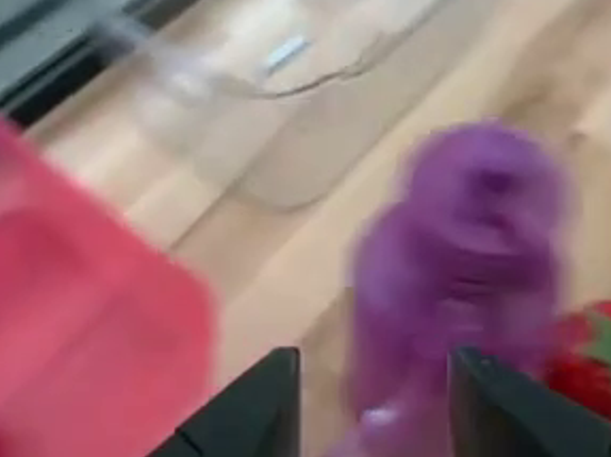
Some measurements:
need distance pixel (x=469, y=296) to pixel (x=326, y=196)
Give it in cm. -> Best guess: 22.2 cm.
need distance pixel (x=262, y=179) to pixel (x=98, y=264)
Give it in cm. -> Best guess: 10.7 cm.
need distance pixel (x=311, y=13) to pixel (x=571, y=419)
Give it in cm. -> Best guess: 45.8 cm.
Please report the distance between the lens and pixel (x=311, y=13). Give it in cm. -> I'd say 49.9 cm.
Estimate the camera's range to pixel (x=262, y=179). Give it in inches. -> The camera is 16.5 in from pixel (x=262, y=179).
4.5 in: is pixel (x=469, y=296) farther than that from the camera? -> Yes.
